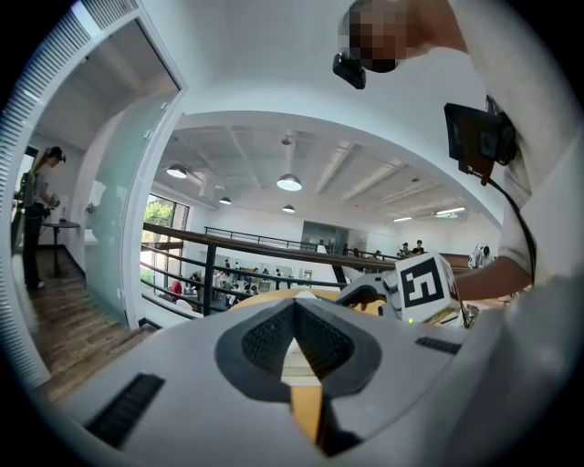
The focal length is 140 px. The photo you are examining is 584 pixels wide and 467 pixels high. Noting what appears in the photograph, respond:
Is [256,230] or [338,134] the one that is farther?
[256,230]

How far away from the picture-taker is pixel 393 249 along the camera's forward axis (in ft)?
18.42

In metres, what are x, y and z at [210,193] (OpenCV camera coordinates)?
(-2.273, -1.064, 3.414)

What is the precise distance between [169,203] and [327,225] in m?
6.09

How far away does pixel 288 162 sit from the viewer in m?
3.70

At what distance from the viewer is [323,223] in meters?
5.66

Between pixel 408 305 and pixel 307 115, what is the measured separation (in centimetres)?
121.6

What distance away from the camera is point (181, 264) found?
165.90 inches

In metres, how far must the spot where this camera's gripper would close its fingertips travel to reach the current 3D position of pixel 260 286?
6.26

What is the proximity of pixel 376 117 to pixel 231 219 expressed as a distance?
570.4cm

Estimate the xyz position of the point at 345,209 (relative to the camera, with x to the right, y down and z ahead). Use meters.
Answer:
(2.277, -0.986, 5.668)

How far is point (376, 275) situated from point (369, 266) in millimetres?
917

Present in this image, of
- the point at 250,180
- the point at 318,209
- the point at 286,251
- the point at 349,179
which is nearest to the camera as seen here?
the point at 286,251

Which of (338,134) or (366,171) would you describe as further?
(366,171)

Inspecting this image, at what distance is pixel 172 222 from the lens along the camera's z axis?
13.201 feet

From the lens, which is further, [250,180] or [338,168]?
[250,180]

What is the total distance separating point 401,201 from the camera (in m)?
4.20

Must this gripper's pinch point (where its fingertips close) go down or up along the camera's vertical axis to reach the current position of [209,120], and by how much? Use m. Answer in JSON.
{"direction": "up", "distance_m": 1.054}

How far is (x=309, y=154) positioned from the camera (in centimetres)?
333.7

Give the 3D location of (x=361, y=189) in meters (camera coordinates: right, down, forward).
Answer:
(2.373, -1.473, 4.315)

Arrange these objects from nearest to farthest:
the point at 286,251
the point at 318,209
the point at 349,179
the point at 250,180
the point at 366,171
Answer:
1. the point at 286,251
2. the point at 366,171
3. the point at 349,179
4. the point at 250,180
5. the point at 318,209

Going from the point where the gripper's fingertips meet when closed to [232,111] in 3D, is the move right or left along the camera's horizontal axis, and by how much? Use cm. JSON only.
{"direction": "left", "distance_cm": 49.2}

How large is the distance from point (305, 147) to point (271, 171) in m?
1.68

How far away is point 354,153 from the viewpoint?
9.878 ft

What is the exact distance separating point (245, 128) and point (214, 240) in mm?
2670

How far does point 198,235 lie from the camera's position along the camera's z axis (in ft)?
2.95

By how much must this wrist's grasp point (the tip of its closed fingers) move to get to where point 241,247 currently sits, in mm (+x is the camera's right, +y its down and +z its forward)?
(-363, 55, 810)
